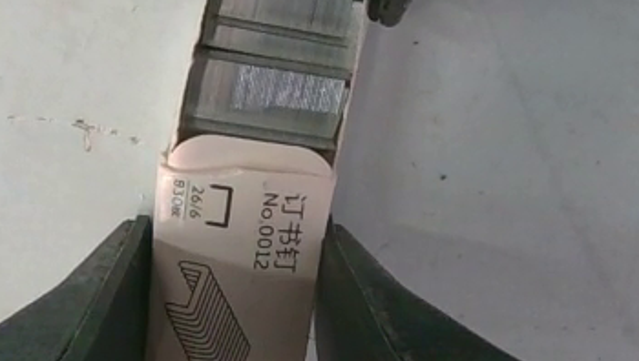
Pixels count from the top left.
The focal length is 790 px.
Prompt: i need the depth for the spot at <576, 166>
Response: About 0.155 m.

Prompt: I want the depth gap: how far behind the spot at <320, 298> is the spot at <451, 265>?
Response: About 0.028 m.

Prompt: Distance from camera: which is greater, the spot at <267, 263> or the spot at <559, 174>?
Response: The spot at <559, 174>.

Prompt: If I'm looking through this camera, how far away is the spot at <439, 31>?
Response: About 0.140 m.

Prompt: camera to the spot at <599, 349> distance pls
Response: About 0.173 m.

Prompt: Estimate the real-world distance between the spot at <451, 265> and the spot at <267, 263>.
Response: About 0.046 m.

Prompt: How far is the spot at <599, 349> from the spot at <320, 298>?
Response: About 0.073 m.

